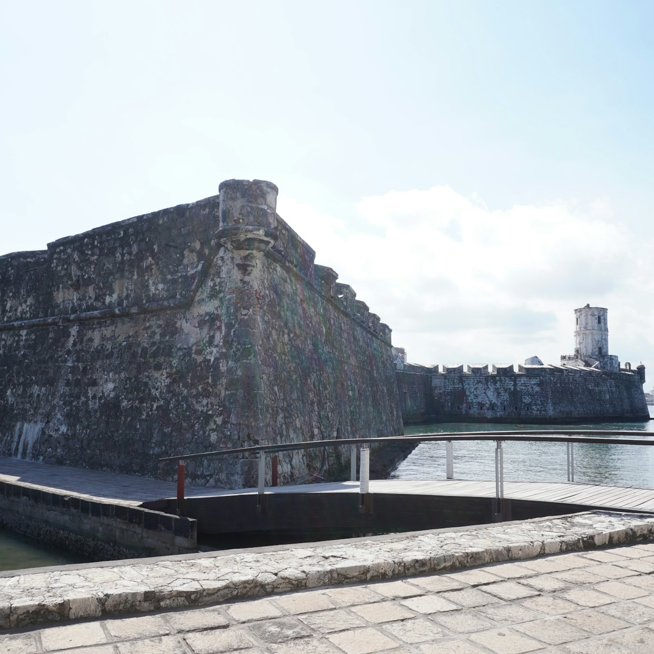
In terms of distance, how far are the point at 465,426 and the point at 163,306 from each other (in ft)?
95.4

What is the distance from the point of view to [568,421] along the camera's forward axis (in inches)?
1607

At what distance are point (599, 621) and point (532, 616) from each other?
293 mm

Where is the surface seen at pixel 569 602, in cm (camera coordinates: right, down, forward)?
(120, 137, 296)

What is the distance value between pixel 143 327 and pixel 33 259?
485cm

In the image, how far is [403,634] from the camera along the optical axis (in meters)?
2.54

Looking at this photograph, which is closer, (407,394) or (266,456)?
(266,456)

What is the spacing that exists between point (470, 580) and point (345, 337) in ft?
44.3

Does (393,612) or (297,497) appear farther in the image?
(297,497)

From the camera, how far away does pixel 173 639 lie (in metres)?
2.46

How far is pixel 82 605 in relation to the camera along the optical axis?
270cm

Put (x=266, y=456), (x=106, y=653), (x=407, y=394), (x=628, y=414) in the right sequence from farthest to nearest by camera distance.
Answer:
(x=628, y=414) → (x=407, y=394) → (x=266, y=456) → (x=106, y=653)

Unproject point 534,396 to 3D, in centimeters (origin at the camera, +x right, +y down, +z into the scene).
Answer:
(1429, 476, 4116)

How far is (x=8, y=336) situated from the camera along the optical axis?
1485 cm

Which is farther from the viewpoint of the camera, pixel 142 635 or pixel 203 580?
pixel 203 580

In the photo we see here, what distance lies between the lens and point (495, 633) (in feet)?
8.39

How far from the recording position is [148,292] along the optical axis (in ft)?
37.6

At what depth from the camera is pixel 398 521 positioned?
6.66 metres

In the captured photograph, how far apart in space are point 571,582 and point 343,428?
10.5 metres

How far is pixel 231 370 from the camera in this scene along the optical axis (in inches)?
383

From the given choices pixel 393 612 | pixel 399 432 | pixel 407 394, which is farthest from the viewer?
pixel 407 394

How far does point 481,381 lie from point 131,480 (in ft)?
115

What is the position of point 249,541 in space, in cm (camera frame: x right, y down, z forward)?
(-97, 270, 749)
